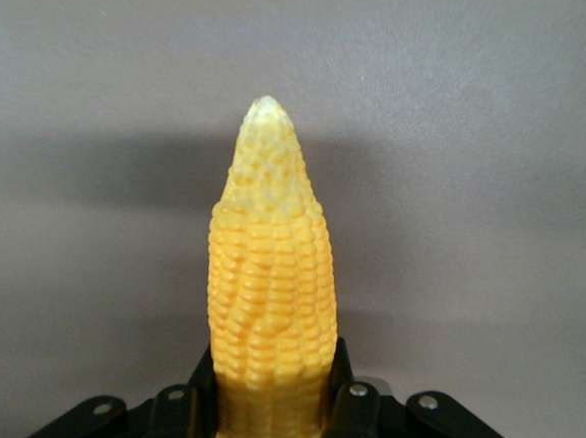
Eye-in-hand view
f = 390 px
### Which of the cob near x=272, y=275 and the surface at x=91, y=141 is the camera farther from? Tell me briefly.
The surface at x=91, y=141.

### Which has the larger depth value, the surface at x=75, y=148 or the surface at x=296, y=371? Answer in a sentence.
It's the surface at x=75, y=148.

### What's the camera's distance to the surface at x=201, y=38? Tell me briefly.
15.5 cm or so.

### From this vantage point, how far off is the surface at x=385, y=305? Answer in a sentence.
It's about 17.6 cm away.

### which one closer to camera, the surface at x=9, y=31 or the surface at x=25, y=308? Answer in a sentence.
I'd say the surface at x=9, y=31.

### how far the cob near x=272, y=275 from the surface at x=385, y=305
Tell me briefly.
Around 7.8 cm, point to point.

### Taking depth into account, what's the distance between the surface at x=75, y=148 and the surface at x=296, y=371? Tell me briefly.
Best guess: 13.0 cm.

